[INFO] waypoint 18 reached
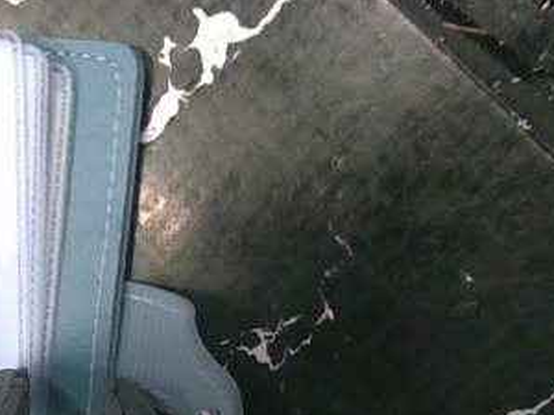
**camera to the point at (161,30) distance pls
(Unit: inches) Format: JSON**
{"estimate_in": 5.6}

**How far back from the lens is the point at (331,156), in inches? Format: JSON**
{"estimate_in": 5.6}

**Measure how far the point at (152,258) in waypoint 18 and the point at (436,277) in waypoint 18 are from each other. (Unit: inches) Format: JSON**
{"estimate_in": 1.9}

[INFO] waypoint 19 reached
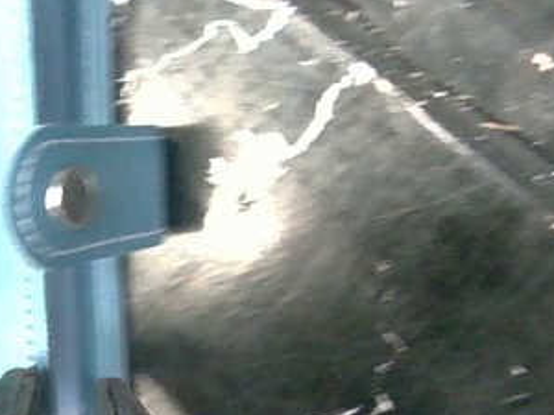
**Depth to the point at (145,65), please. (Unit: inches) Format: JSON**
{"estimate_in": 6.1}

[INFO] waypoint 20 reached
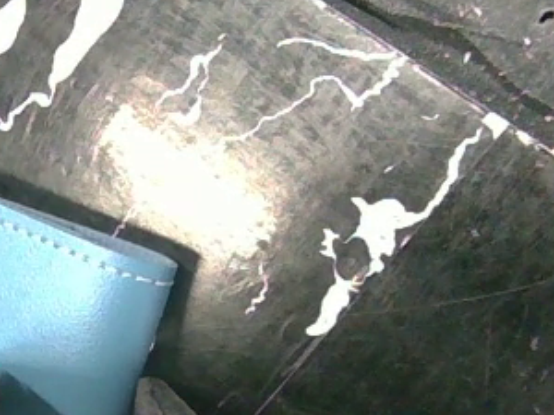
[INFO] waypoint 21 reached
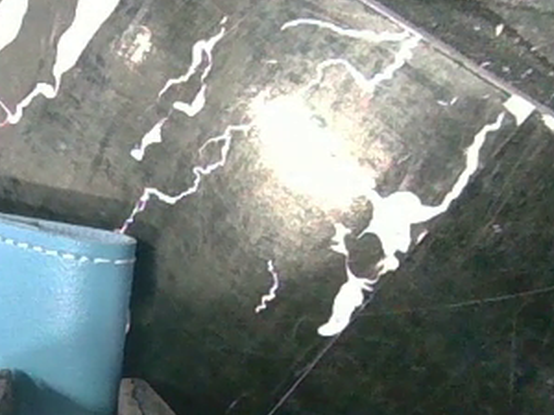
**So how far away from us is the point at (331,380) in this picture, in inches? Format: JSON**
{"estimate_in": 5.3}

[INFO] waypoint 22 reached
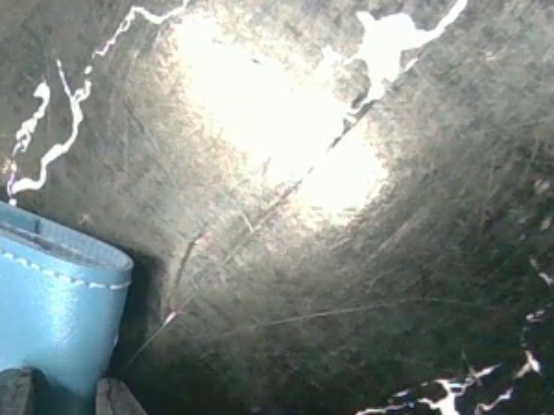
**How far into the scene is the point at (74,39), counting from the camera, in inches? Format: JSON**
{"estimate_in": 5.6}

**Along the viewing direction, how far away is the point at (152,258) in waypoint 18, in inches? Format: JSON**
{"estimate_in": 5.7}

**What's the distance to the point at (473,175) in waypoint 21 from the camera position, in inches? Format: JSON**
{"estimate_in": 4.9}

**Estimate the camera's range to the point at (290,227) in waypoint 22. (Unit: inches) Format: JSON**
{"estimate_in": 5.3}

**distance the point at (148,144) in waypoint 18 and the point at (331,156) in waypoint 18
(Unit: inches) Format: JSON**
{"estimate_in": 1.2}

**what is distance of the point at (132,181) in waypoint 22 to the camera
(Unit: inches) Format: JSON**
{"estimate_in": 5.6}

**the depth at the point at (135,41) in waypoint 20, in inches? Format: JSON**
{"estimate_in": 5.7}

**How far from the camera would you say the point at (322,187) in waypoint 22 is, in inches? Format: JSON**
{"estimate_in": 5.2}

